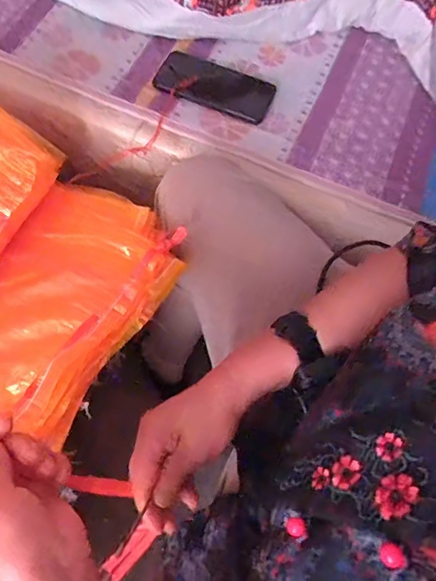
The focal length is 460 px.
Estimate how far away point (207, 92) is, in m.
0.665
